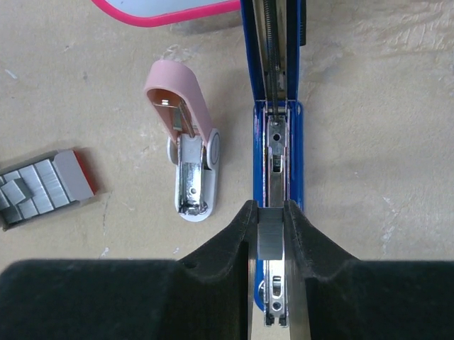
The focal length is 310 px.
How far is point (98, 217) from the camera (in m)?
0.23
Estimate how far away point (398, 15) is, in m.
0.19
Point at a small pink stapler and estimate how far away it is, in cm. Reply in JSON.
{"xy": [173, 91], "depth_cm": 13.7}
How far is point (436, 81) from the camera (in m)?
0.19
